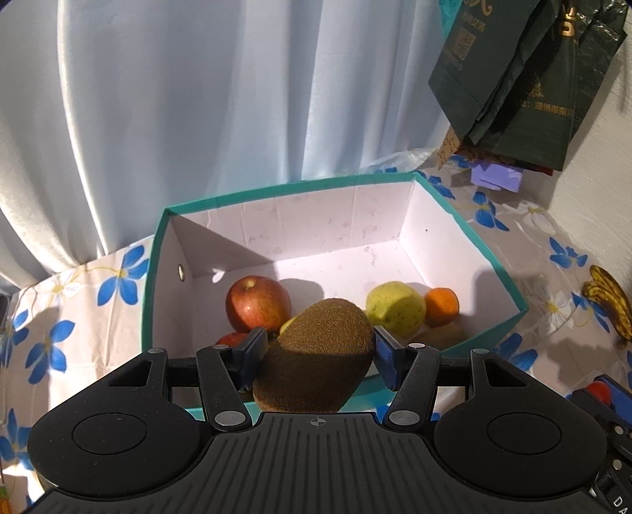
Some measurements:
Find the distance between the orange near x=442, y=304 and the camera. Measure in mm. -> 282 millimeters.
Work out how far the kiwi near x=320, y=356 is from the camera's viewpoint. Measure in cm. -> 11.8 centimeters.
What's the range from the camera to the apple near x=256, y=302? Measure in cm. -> 25.6 centimeters.
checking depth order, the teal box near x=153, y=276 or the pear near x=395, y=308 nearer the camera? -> The teal box.
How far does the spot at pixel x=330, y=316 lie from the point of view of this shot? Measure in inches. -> 5.2 inches.
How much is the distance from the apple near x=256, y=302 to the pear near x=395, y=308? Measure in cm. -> 12.3 centimeters.
